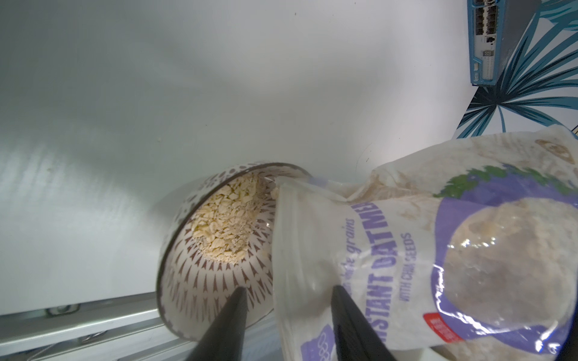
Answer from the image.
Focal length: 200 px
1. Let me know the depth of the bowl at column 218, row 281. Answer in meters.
Close to 0.153 m.
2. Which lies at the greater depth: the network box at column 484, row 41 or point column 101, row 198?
The network box at column 484, row 41, it's more distant.
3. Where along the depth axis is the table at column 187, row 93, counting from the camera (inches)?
About 4.6 in.
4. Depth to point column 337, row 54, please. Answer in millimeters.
179 mm or so.
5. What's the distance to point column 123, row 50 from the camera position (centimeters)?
Maybe 9.5 cm.
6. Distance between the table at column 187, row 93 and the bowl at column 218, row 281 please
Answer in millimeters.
That's roughly 124 mm.
